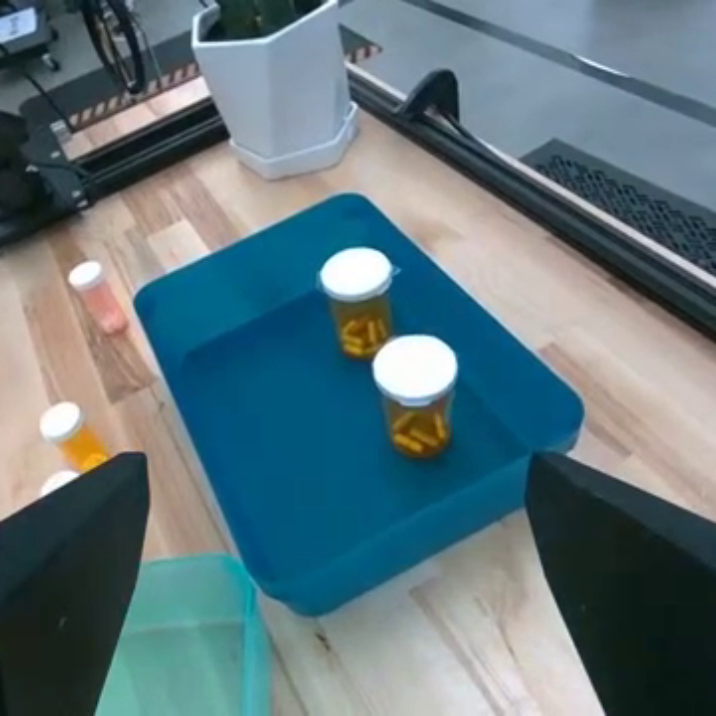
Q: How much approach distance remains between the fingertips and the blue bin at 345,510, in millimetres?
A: 238
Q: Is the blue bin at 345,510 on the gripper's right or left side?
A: right
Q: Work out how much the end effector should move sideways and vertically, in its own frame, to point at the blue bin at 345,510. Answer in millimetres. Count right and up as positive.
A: (33, -161)
